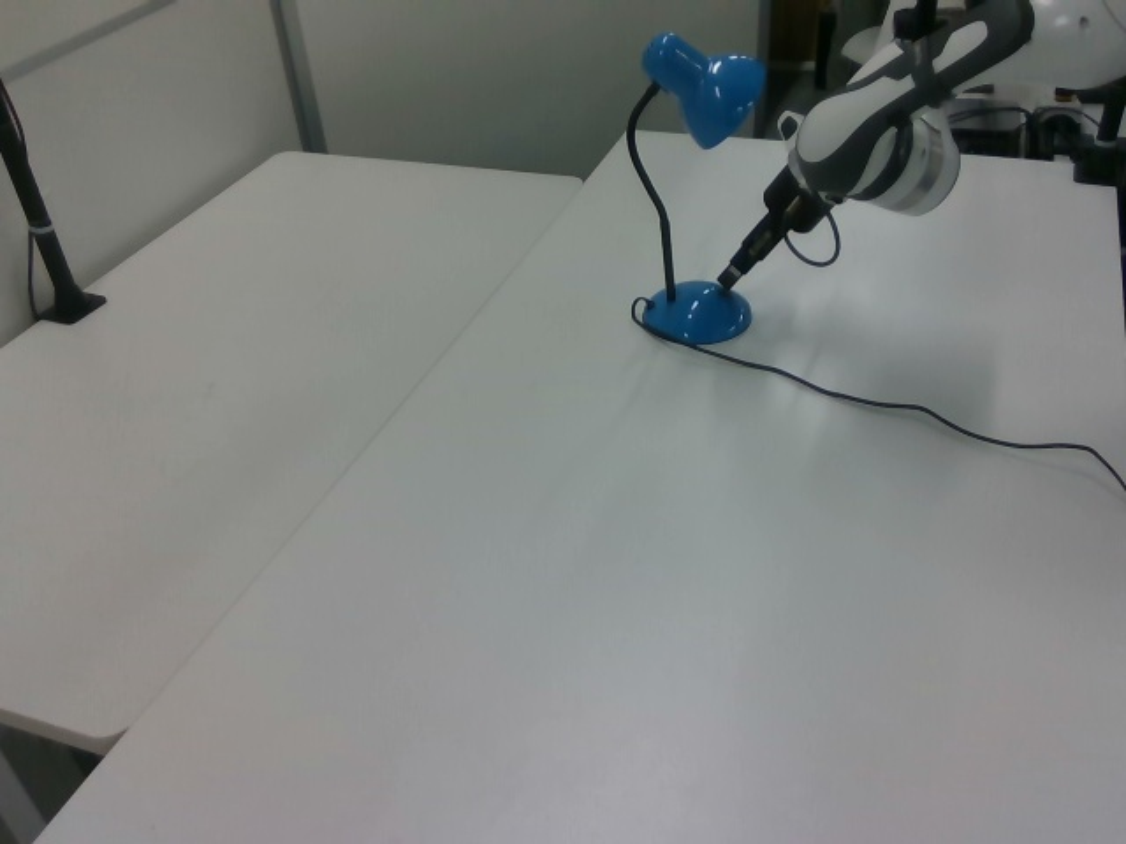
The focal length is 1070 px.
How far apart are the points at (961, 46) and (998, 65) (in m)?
0.037
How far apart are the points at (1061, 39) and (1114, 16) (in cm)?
4.2
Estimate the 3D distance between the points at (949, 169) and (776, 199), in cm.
20.9
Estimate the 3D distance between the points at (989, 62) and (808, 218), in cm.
32.2
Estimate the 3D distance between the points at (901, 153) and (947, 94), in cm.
8.9
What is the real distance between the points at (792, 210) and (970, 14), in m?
0.317
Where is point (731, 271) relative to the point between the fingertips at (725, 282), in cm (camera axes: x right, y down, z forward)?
0.3, -1.0, -2.6
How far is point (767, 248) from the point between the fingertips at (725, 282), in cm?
8.6
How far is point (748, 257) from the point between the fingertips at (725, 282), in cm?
9.6
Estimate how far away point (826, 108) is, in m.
1.066
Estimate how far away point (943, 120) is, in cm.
111.1
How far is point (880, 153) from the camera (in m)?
1.050
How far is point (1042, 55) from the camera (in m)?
0.937
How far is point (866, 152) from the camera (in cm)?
104.1
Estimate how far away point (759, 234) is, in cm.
127.2
